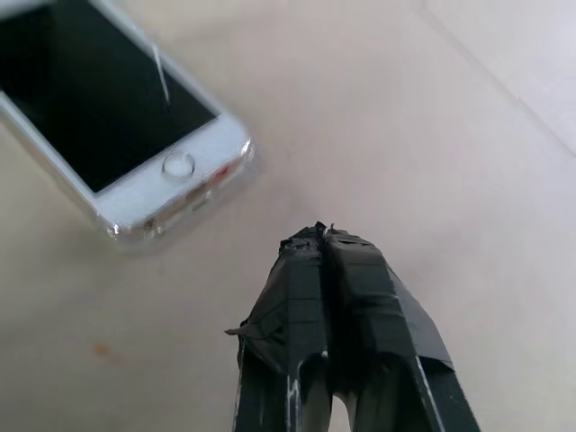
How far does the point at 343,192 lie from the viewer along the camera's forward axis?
139 millimetres

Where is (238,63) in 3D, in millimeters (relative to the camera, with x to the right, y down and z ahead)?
(-19, -66, 155)

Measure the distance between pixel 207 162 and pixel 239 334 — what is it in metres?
0.070

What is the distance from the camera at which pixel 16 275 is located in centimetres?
10.6

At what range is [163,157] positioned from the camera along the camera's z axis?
119 mm

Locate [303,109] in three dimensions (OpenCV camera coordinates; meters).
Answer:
(0.009, -0.045, 0.152)

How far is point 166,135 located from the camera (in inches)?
4.87

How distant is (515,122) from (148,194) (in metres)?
0.184

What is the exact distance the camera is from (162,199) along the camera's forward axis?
0.113m

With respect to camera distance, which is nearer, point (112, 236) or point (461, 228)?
point (112, 236)

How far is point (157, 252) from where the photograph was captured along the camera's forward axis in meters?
0.115

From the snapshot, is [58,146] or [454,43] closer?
[58,146]

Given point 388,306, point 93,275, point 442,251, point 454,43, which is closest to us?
point 388,306

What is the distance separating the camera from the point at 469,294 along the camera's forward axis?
12.9 centimetres

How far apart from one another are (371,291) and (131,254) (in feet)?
0.267

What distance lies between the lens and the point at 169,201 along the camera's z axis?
114 millimetres

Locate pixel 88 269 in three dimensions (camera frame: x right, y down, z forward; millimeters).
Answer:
(-61, 17, 110)

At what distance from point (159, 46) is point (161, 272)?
0.093m

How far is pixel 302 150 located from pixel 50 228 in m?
0.093

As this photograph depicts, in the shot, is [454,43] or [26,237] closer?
[26,237]

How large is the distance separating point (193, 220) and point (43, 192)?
4.9 centimetres

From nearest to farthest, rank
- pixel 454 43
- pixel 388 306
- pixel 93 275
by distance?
pixel 388 306, pixel 93 275, pixel 454 43

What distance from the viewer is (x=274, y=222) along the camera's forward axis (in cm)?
12.8
